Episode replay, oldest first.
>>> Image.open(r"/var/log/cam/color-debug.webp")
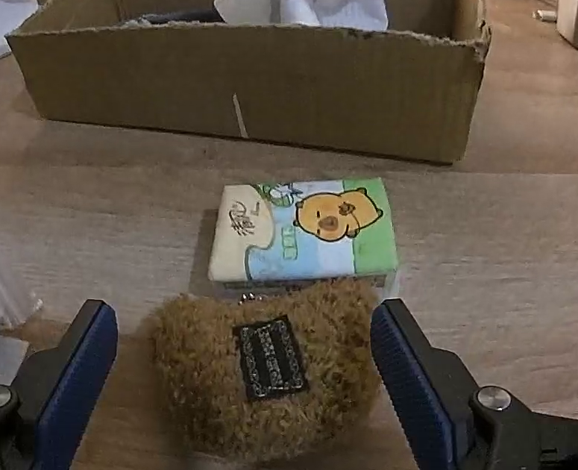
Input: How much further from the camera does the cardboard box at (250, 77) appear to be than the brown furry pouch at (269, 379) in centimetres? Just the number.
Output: 7.9
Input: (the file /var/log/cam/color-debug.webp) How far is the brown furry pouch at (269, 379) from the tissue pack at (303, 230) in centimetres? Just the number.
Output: 5.8
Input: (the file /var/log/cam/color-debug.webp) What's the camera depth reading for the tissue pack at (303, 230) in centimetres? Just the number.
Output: 15.9
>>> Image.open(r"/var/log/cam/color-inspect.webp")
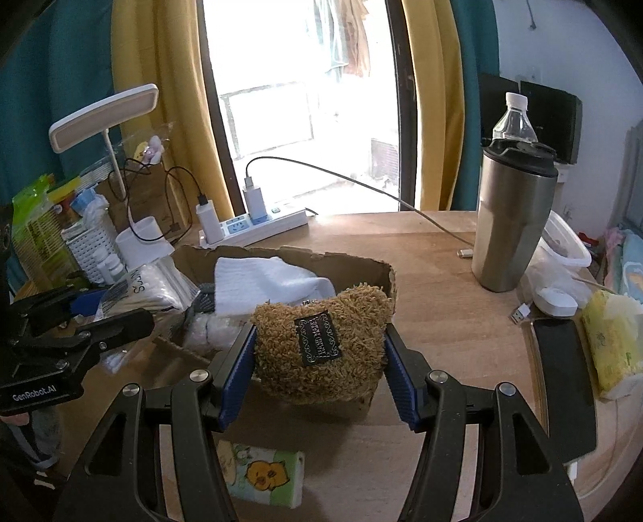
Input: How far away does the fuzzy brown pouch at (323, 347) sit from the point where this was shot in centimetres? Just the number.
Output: 9.9
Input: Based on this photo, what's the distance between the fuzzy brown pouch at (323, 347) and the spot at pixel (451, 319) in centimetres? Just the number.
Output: 19.0
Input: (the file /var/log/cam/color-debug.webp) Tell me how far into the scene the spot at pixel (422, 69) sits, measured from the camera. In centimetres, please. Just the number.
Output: 17.3
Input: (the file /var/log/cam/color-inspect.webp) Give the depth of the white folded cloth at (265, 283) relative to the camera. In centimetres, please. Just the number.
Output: 19.8
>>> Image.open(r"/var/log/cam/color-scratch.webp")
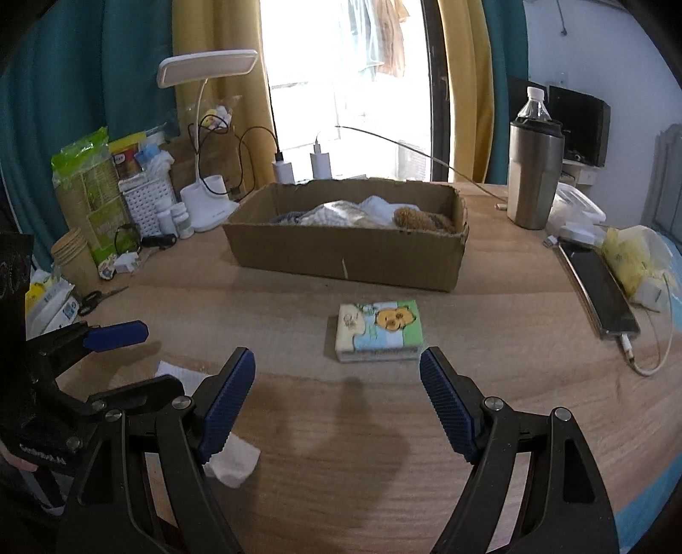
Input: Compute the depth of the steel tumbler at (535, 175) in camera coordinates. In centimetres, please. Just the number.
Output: 26.5
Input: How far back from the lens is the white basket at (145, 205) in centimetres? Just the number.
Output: 38.9
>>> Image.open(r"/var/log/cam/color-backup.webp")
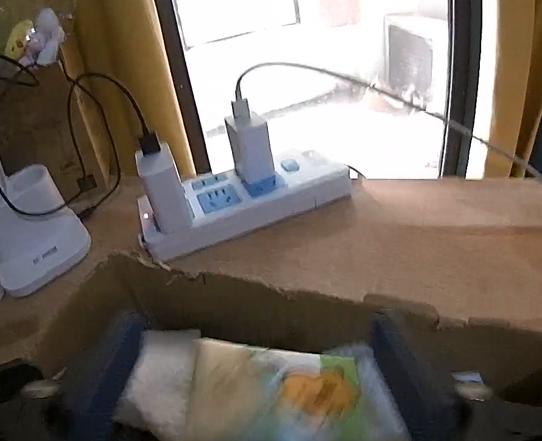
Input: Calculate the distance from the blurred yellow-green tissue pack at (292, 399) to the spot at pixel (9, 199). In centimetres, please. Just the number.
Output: 30.8
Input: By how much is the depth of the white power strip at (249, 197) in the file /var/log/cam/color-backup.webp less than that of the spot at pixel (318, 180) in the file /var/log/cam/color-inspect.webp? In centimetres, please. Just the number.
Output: 166.7
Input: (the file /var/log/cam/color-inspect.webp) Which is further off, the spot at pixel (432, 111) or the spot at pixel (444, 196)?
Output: spot at pixel (444, 196)
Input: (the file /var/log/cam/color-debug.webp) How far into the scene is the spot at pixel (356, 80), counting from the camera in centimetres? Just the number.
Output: 18.6
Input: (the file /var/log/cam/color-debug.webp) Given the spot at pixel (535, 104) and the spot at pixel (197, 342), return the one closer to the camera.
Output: spot at pixel (197, 342)
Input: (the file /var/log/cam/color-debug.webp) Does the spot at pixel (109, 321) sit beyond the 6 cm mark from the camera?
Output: yes
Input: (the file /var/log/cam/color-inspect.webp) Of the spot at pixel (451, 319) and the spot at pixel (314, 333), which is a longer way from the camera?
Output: spot at pixel (451, 319)
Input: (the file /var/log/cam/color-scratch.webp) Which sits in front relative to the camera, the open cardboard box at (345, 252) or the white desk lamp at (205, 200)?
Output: open cardboard box
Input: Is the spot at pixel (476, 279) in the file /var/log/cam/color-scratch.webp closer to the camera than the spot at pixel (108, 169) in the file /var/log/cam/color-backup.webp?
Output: yes
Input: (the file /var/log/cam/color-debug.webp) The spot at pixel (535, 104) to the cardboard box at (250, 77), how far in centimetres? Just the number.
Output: 17.9
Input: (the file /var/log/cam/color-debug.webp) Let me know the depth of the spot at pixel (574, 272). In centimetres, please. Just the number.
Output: 16.7
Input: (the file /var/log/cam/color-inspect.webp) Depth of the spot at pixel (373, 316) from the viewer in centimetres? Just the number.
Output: 10.8
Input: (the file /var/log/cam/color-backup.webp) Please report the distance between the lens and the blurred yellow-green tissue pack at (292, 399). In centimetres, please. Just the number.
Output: 12.4
